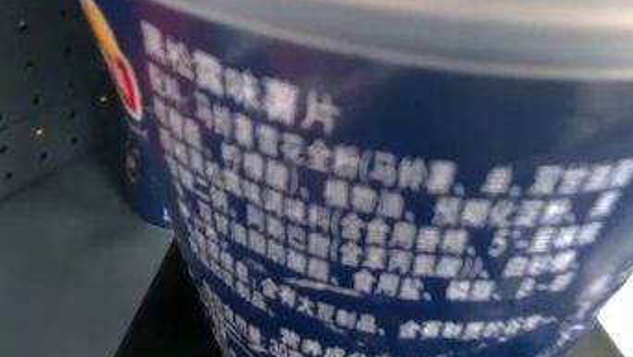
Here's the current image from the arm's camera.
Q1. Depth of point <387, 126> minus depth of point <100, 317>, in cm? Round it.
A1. Something like -33 centimetres.

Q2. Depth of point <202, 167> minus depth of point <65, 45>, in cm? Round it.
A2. Something like -30 centimetres.

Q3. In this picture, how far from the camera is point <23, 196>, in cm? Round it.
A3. 39 centimetres from the camera.

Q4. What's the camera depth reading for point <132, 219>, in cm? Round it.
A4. The depth is 41 centimetres.

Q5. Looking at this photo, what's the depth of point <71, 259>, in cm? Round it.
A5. About 38 centimetres.

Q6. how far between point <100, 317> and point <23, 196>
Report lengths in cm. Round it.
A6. 10 centimetres or so.

